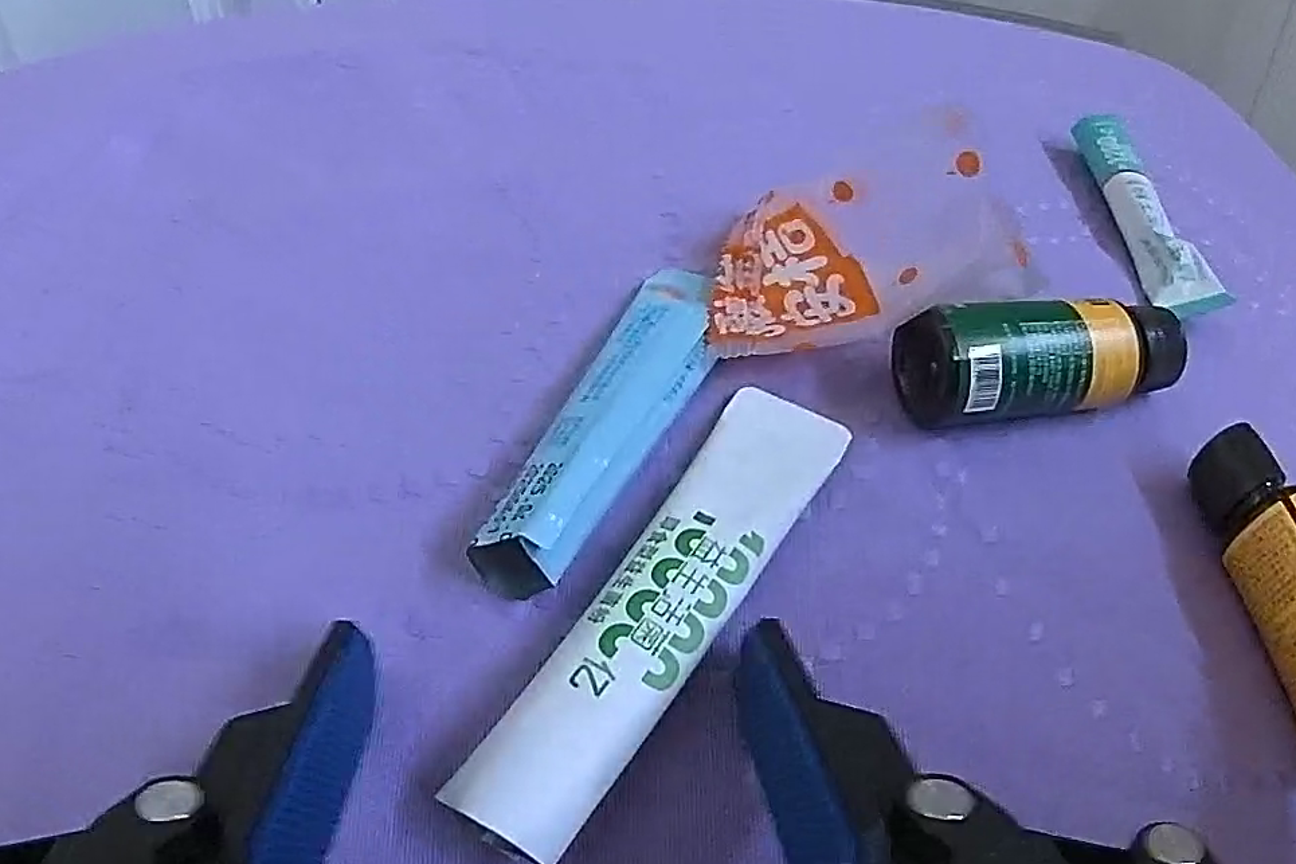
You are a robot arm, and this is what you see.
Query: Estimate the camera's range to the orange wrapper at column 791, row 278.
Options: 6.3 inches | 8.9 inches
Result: 6.3 inches
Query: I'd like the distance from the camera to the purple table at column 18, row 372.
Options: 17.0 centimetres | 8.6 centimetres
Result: 17.0 centimetres
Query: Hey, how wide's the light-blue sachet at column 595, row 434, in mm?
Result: 17 millimetres.
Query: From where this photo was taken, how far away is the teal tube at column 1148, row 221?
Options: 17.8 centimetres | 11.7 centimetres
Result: 17.8 centimetres
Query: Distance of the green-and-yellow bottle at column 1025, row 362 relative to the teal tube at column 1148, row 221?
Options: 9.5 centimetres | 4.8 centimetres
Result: 9.5 centimetres
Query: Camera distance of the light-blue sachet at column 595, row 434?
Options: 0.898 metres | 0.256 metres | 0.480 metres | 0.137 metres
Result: 0.137 metres
